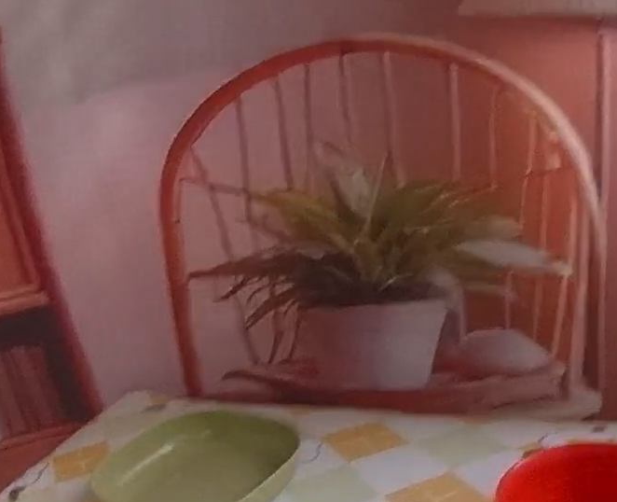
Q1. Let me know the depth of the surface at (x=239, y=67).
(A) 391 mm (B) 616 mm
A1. B

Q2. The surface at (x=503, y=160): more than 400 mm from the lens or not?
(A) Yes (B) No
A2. A

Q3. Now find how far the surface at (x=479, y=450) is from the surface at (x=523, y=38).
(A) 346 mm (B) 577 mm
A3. A

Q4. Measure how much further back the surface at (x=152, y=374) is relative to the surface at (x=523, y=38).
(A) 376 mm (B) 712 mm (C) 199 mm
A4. C

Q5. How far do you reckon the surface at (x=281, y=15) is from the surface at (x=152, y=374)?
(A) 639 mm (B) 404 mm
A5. B

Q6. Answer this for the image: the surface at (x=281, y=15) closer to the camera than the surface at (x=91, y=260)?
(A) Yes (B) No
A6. A

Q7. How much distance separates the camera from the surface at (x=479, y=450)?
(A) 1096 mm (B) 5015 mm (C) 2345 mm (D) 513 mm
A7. D

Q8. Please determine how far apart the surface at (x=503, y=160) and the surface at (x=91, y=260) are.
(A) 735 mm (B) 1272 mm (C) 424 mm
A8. C

